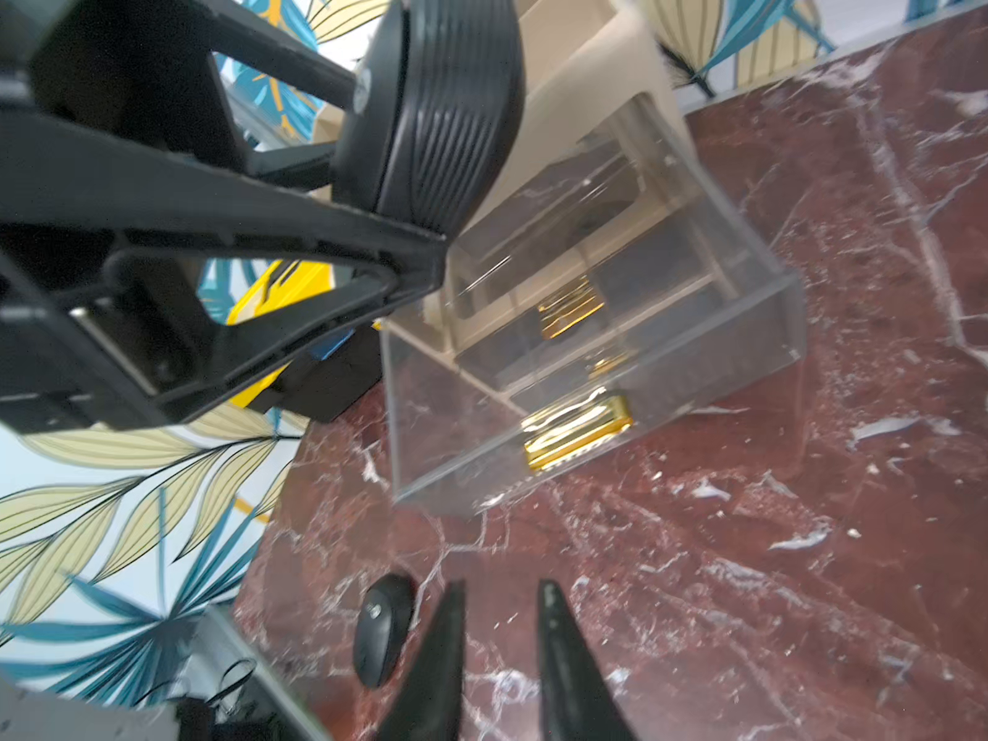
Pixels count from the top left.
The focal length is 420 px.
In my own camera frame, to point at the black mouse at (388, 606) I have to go down.
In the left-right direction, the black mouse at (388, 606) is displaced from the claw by 0.11 m to the left.
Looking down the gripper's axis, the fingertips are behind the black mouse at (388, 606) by 0.21 m.
